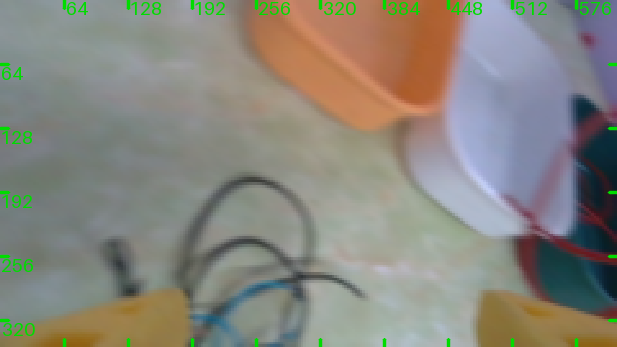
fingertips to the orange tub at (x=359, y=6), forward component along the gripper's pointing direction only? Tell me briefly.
Still 341 millimetres.
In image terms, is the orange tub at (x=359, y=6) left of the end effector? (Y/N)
N
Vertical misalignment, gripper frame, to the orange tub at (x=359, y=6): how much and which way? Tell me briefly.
Estimate: 12 millimetres up.
